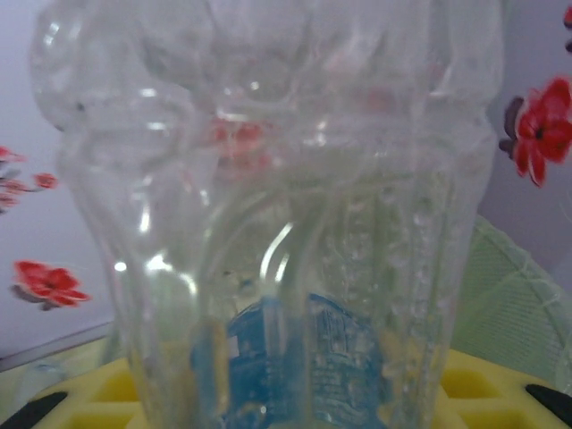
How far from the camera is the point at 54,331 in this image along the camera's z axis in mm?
559

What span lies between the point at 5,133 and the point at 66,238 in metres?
0.150

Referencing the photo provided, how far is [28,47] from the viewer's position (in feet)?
0.955

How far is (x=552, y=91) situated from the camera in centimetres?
31.6

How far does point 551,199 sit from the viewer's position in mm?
357

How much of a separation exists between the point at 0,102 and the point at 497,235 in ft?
1.376

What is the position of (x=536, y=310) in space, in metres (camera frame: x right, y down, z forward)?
(0.133, 0.051, 0.185)

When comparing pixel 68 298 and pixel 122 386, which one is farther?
pixel 68 298

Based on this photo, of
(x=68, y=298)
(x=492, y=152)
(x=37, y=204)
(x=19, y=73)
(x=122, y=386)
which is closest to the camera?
(x=122, y=386)

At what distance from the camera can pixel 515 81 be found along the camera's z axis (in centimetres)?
35.1

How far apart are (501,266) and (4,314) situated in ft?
2.071

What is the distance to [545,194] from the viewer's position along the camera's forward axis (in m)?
0.363

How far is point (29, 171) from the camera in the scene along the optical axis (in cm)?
36.5

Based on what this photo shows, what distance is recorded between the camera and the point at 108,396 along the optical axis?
0.063 meters

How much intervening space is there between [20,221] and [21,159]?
9.0 centimetres

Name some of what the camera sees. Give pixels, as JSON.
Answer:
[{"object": "blue label", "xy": [308, 371]}]

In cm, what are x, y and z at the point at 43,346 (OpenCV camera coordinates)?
(-40.4, 21.6, 56.7)

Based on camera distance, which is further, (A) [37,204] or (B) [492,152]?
(B) [492,152]
